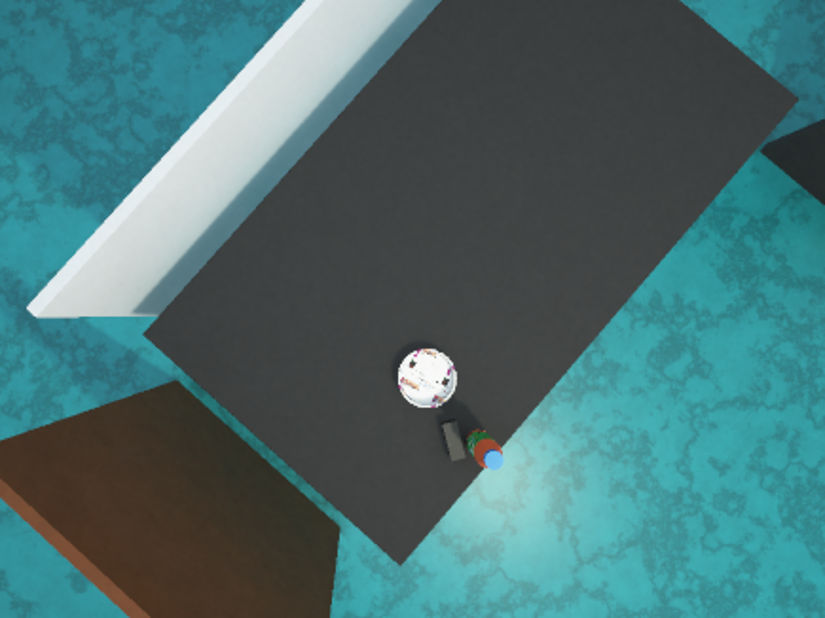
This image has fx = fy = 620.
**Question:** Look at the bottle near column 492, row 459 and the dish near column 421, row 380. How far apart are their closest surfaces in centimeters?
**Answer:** 7.6

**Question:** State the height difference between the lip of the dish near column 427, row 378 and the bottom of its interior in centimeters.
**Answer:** 2.0

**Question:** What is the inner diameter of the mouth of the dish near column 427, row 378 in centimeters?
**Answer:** 10.0

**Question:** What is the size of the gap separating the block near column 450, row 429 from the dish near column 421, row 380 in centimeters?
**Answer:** 3.3

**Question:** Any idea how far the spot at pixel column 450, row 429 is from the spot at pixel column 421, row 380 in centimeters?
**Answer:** 10.1

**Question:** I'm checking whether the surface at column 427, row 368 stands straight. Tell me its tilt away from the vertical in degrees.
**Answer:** 90

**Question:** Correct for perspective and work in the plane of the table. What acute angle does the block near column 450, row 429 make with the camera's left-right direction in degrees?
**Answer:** 76

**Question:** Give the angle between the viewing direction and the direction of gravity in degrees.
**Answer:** 4

